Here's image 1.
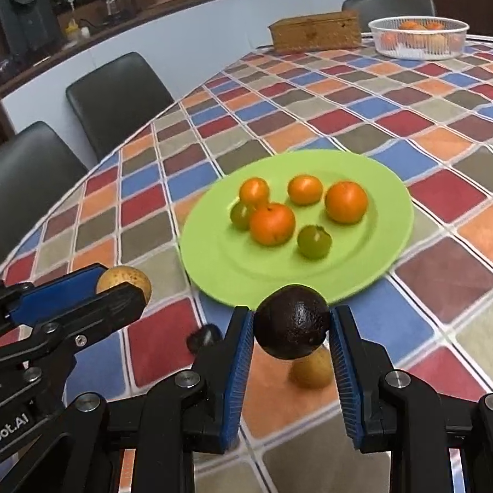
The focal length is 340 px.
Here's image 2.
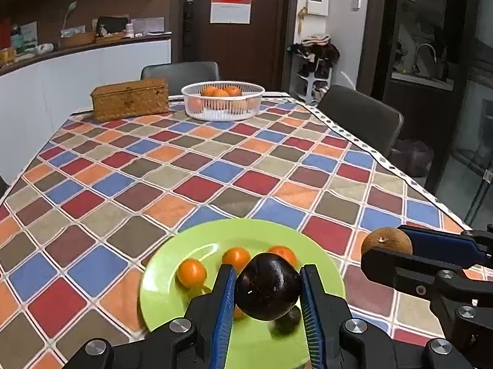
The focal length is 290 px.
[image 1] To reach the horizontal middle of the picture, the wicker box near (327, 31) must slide left.
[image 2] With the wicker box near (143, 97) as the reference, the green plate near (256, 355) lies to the right in the picture.
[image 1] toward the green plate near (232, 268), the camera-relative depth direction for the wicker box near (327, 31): closer
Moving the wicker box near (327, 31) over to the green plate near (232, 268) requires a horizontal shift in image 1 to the left.
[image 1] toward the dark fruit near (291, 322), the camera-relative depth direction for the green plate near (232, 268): closer
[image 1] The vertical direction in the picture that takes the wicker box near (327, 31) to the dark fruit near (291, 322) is down.
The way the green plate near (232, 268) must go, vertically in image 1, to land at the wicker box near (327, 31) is up.
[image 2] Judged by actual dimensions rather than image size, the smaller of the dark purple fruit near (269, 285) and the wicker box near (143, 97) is the dark purple fruit.
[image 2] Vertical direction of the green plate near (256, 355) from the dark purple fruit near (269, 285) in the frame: down
